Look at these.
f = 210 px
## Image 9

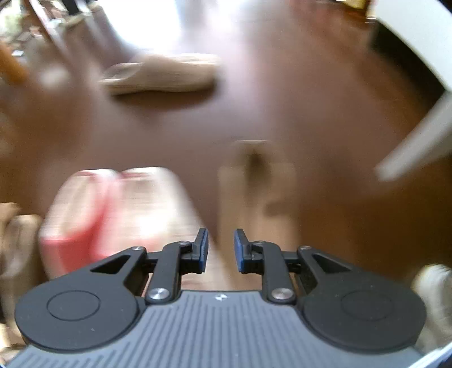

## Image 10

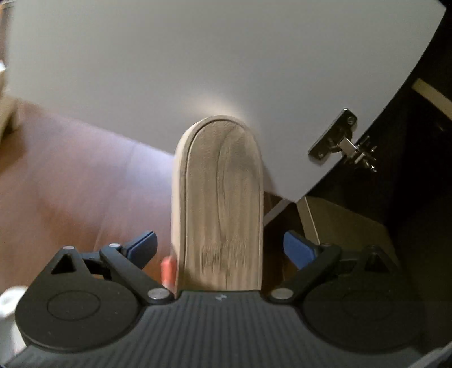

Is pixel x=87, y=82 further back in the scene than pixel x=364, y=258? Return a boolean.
true
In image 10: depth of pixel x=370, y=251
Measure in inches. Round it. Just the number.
3
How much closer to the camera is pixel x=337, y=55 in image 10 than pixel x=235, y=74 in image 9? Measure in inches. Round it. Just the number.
10
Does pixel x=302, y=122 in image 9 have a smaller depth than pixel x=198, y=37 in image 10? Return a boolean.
false
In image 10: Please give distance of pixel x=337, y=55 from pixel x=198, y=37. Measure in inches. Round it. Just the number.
5
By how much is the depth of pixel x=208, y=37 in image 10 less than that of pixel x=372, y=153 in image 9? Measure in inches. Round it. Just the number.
6
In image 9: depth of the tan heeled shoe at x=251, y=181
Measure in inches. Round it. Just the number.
11
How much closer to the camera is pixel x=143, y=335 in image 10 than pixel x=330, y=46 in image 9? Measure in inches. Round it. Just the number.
14
